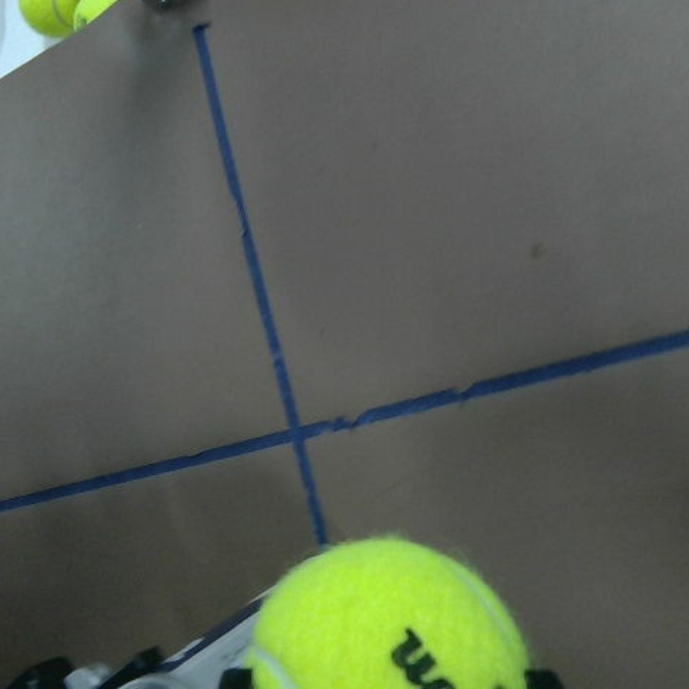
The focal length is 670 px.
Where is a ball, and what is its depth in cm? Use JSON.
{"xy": [384, 613], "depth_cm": 12.7}
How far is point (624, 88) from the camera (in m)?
0.41
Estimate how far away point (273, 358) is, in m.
0.51
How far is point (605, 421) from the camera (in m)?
0.41
